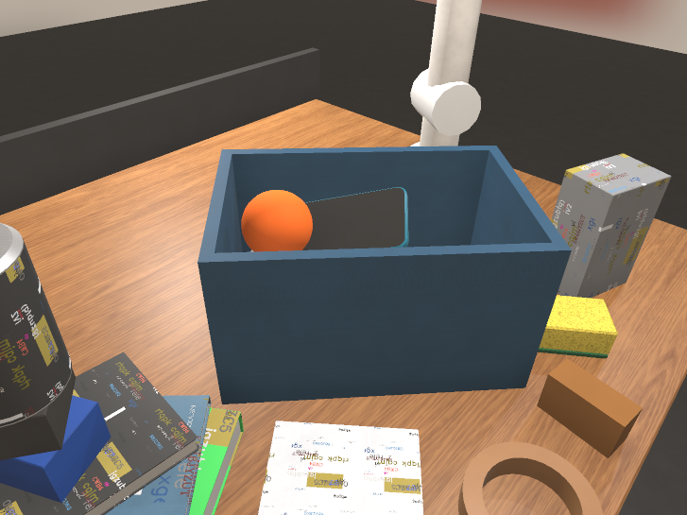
**Question:** How far away does pixel (620, 368) sit from the point where this was shot? (Unit: centimetres) Tell me briefly.
**Answer:** Roughly 57.1 centimetres from the viewpoint.

**Question:** For the box at (606, 221) and pixel (431, 107), whose distance to the camera is larger? Answer in a sentence.
**Answer:** It would be pixel (431, 107).

**Question:** I'm wondering how far the sponge at (579, 328) is from the box at (606, 221). (Unit: centimetres) Answer in a sentence.
**Answer:** They're about 11.8 centimetres apart.

**Question:** Looking at this photo, is the sponge at (579, 328) farther from the camera than the block at (588, 407)?
**Answer:** yes

**Question:** Using depth, how far is the block at (588, 407) from pixel (502, 400)? (Unit: centimetres) Tell me briefly.
**Answer:** Close to 8.1 centimetres.

**Question:** Where along the depth axis is pixel (71, 176), counting from the camera? (Unit: centimetres) Answer in a sentence.
**Answer:** That's 83.5 centimetres.

